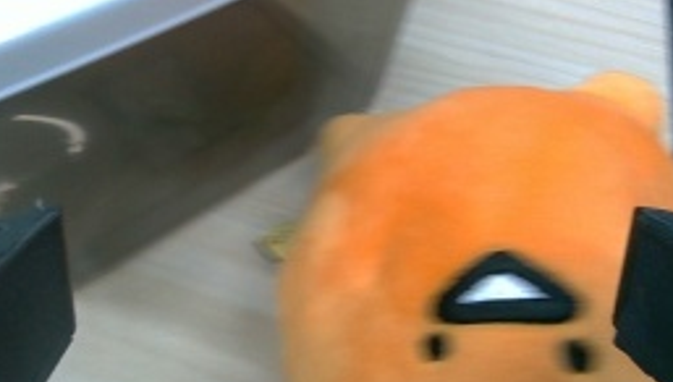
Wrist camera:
Measured from the camera, the point at <263, 100> is 282 millimeters away.
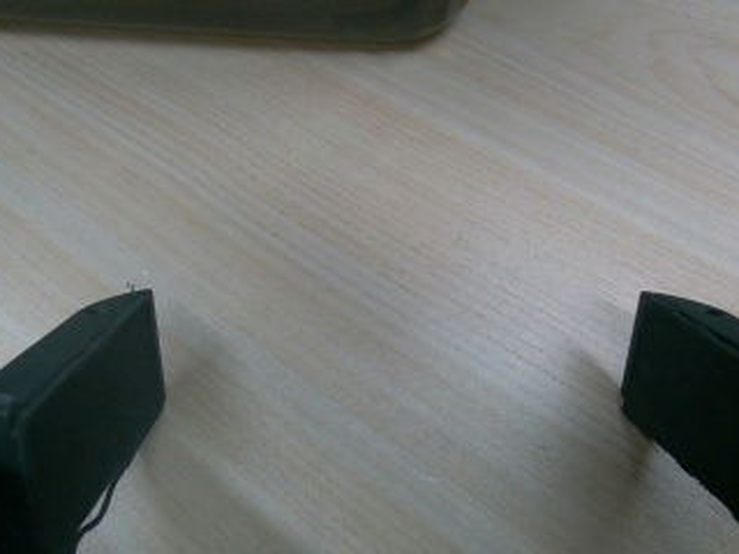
Measured from the camera, the point at <548, 70> is 143 millimeters away.
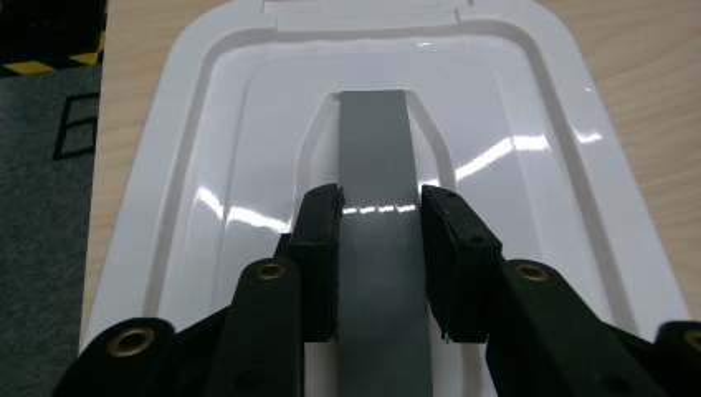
Measured from the camera, the point at <430, 65> is 171 millimeters away.
